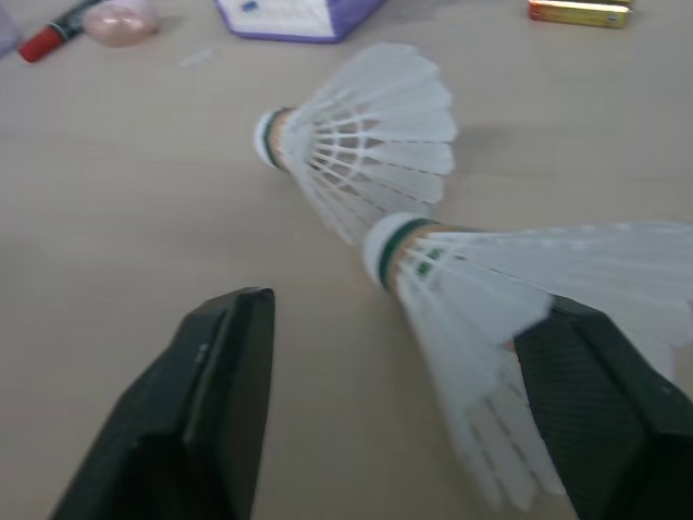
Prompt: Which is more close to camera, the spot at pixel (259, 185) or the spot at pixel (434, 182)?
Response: spot at pixel (434, 182)

